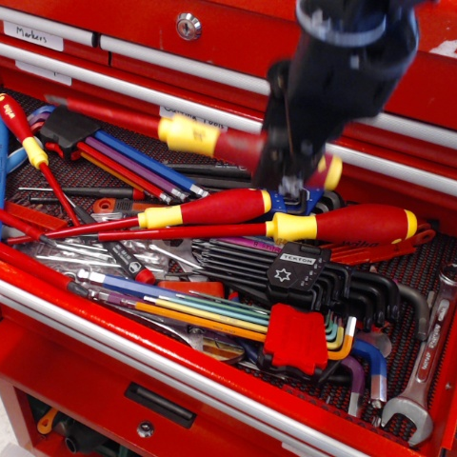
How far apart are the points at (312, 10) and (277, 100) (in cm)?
8.6
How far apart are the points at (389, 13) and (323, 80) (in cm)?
4.4
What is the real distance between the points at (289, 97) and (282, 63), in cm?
4.3
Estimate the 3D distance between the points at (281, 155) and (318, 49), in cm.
5.6
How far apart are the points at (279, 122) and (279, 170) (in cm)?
4.3
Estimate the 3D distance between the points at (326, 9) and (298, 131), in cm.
5.4
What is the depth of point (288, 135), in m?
0.287
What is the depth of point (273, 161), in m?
0.296
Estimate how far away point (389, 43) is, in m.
0.247
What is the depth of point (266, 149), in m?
0.294
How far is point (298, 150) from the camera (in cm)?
26.5
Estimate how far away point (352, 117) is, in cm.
27.9
